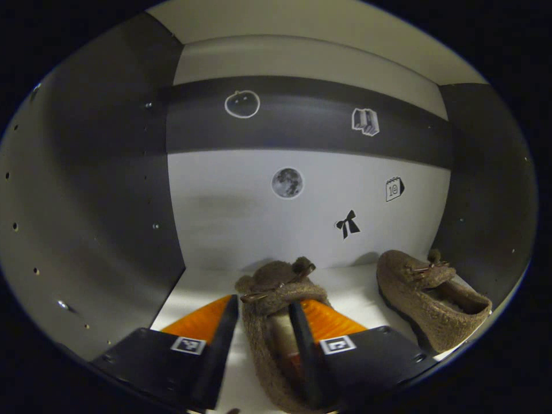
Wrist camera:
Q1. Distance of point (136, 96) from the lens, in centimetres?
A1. about 11.2 centimetres

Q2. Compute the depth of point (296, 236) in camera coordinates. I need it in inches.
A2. about 10.2 inches

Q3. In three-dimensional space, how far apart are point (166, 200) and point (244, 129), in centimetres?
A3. about 14.7 centimetres

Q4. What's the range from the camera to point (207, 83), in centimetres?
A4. about 17.8 centimetres

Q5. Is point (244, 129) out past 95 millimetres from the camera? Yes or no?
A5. yes

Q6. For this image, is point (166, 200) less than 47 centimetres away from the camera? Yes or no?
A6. yes

